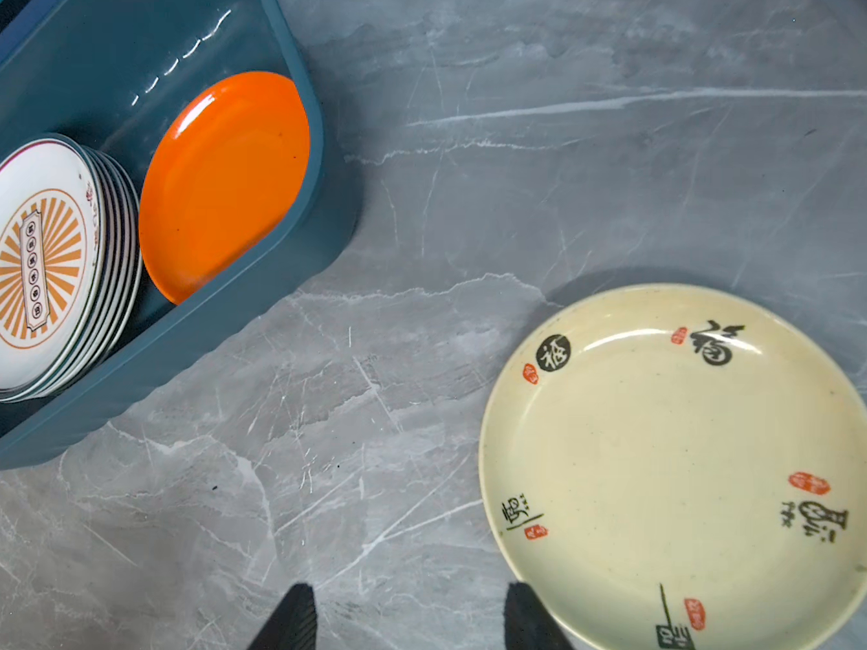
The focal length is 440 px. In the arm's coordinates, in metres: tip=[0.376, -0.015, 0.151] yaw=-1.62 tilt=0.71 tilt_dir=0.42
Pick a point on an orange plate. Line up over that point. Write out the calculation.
Orange plate: at (226, 171)
Where the gripper would land: (496, 510)
Offset right in the picture ≈ -0.177 m
Offset up in the picture ≈ 0.199 m
Picture right, in the arm's axes = (cos(yaw), sin(yaw)) = (cos(-1.62), sin(-1.62)) = (-0.049, -0.999)
Picture up, in the arm's axes = (-sin(yaw), cos(yaw)) = (0.999, -0.049)
Move = offset right · picture right + offset up · picture up = -0.177 · (-0.049, -0.999) + 0.199 · (0.999, -0.049) = (0.207, 0.167) m
New position = tip + move = (0.376, -0.015) + (0.207, 0.167) = (0.583, 0.152) m
Distance to move = √(0.207² + 0.167²) = 0.266 m
Lined up before moving (within 0.02 m)? 0.266 ≥ 0.02, so no
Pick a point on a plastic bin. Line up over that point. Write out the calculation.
Plastic bin: at (132, 47)
Where the gripper would land: (496, 510)
Offset right in the picture ≈ -0.251 m
Offset up in the picture ≈ 0.293 m
Picture right, in the arm's axes = (cos(yaw), sin(yaw)) = (cos(-1.62), sin(-1.62)) = (-0.049, -0.999)
Picture up, in the arm's axes = (-sin(yaw), cos(yaw)) = (0.999, -0.049)
Move = offset right · picture right + offset up · picture up = -0.251 · (-0.049, -0.999) + 0.293 · (0.999, -0.049) = (0.305, 0.236) m
New position = tip + move = (0.376, -0.015) + (0.305, 0.236) = (0.681, 0.221) m
Distance to move = √(0.305² + 0.236²) = 0.386 m
Lined up before moving (within 0.02 m)? 0.386 ≥ 0.02, so no
